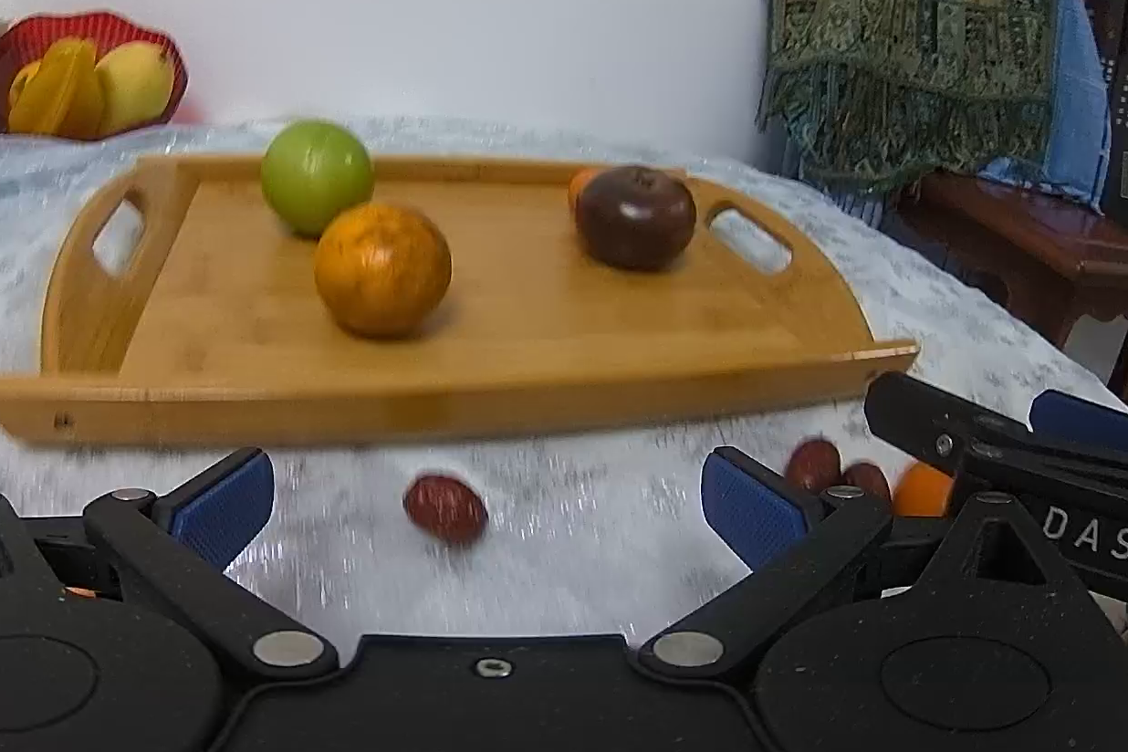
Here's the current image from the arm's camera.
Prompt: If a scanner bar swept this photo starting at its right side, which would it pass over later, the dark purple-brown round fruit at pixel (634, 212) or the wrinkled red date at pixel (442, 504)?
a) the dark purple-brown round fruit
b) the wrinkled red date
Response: b) the wrinkled red date

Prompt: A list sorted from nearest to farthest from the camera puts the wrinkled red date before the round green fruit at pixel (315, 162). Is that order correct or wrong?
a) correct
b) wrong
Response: a) correct

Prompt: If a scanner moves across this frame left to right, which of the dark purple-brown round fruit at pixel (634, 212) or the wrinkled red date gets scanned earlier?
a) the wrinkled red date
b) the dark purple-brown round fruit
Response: a) the wrinkled red date

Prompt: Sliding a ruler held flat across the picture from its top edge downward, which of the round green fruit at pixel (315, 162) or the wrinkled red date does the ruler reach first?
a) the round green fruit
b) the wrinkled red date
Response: a) the round green fruit

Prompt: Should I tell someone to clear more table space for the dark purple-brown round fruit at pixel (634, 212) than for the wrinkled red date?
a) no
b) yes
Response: b) yes

